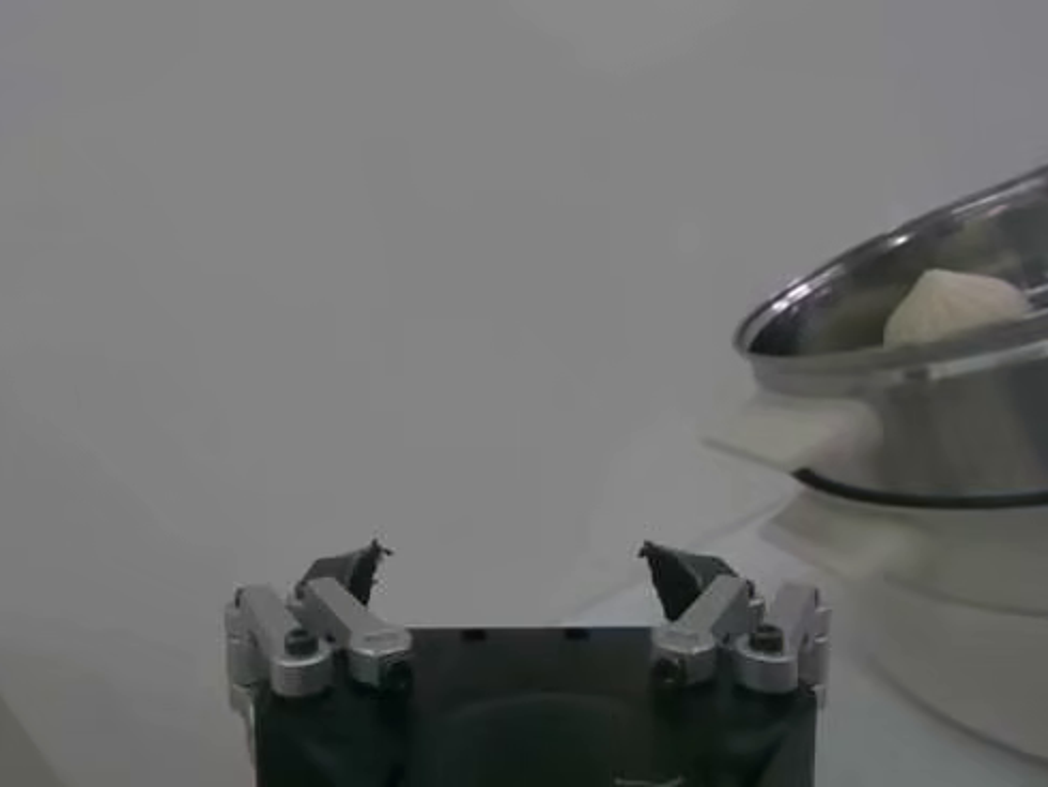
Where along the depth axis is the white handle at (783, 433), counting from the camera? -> 31.3 centimeters.
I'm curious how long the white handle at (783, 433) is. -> 7.3 centimeters.
